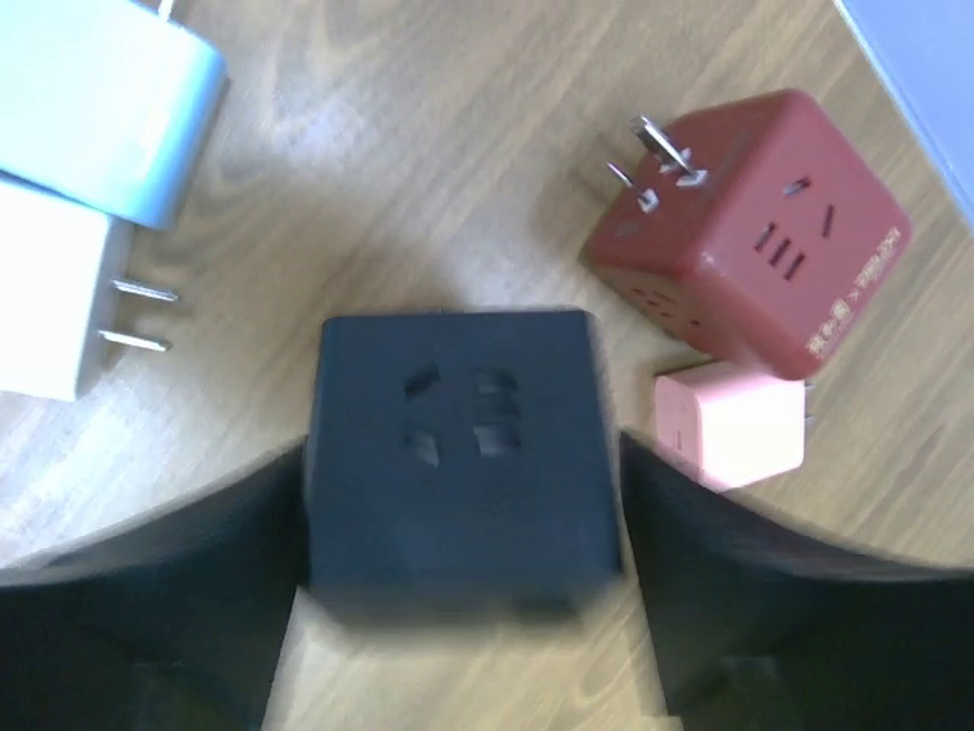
Operator: If the black cube at pixel column 461, row 480's image x-coordinate (increasing rightward) were mistakenly reported using the red plug's, would the value be too large or too small?
Robot: Too large
Operator: Is the claim 'the red plug is nearer the camera than the black cube at pixel column 461, row 480' true?
Robot: No
Operator: Starting above the red plug, does the gripper need to move right in the image to reach the black cube at pixel column 461, row 480?
Robot: No
Operator: Which is nearer to bumping into the top border of the picture: the black cube at pixel column 461, row 480 or the red plug?
Robot: The red plug
Operator: If a portrait-mode effect kept the foreground crisp and blurred the background, which of the red plug or the black cube at pixel column 461, row 480 would end up sharper?
Robot: The black cube
